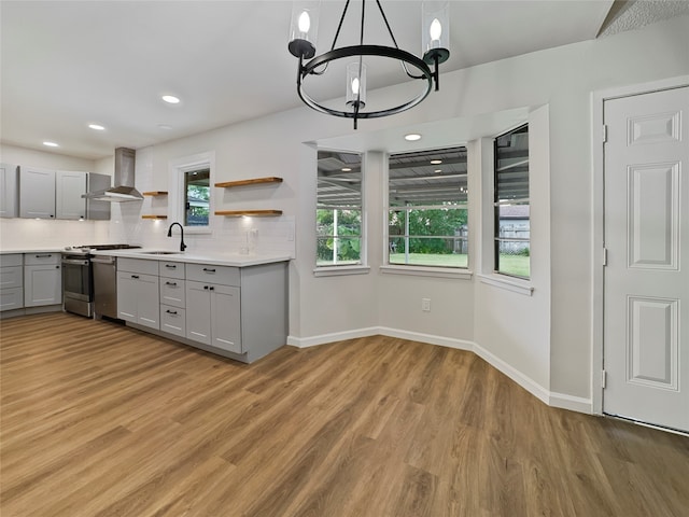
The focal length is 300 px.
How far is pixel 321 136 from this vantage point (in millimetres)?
3029

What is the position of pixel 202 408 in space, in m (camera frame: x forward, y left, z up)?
(2.04, 0.96, -1.02)

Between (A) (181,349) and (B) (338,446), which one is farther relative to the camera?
(A) (181,349)

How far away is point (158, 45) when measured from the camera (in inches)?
86.5

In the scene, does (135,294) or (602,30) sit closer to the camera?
(602,30)

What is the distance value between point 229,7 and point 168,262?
2.39 m

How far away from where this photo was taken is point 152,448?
1.66 meters

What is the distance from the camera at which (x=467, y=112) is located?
95.0 inches

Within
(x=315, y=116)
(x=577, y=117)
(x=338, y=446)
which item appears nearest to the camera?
(x=338, y=446)

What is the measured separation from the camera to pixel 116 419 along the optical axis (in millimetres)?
1912

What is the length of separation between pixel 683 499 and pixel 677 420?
68cm

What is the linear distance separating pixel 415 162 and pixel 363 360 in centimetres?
224

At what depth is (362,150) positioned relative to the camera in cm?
341

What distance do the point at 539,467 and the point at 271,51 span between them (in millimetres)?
3118

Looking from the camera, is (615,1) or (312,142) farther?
(312,142)

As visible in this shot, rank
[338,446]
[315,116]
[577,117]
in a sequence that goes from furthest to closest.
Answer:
[315,116], [577,117], [338,446]

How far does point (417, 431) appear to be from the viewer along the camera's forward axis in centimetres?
183

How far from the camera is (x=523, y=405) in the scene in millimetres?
2117

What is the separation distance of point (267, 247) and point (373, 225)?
123cm

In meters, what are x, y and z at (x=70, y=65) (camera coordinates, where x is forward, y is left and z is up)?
(2.45, 2.23, 1.57)

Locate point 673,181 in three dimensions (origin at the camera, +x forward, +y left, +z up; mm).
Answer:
(1801, -1968, 460)

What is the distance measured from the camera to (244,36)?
2076 millimetres

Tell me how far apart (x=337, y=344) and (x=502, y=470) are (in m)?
1.94
